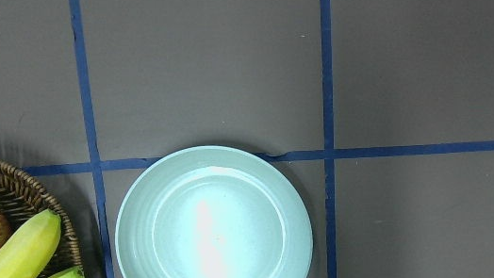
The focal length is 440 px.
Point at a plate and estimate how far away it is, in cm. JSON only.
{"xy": [215, 235], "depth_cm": 45.6}
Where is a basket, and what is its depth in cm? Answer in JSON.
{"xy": [14, 192], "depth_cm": 44.0}
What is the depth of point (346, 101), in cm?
43.8
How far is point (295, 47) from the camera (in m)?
0.43
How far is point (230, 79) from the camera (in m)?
0.43
